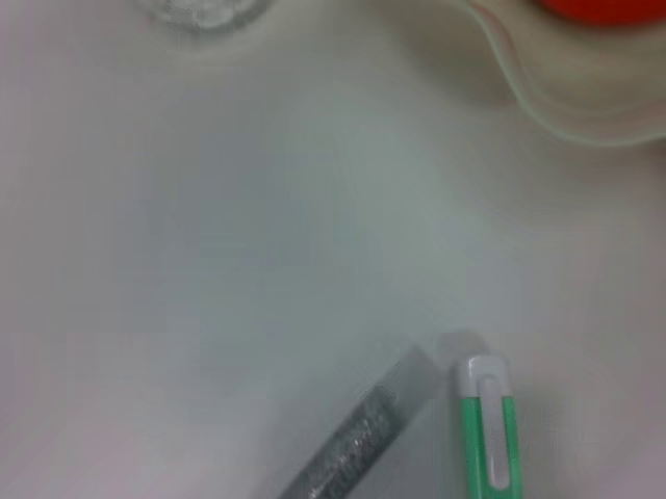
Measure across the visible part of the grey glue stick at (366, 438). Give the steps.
Actual span ≈ 1.5 cm
Edges: (344, 419), (383, 453)
Apparent span = √((383 - 344)² + (453 - 419)²) = 52 px
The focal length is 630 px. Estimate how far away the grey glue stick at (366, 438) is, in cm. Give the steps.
Depth = focal length · actual span / apparent span = 630 · 1.5 / 52 = 18.2 cm
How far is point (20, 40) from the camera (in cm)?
21.9
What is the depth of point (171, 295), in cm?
19.8
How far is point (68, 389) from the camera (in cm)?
19.1
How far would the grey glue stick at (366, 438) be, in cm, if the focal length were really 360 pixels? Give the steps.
Depth = focal length · actual span / apparent span = 360 · 1.5 / 52 = 10.4 cm
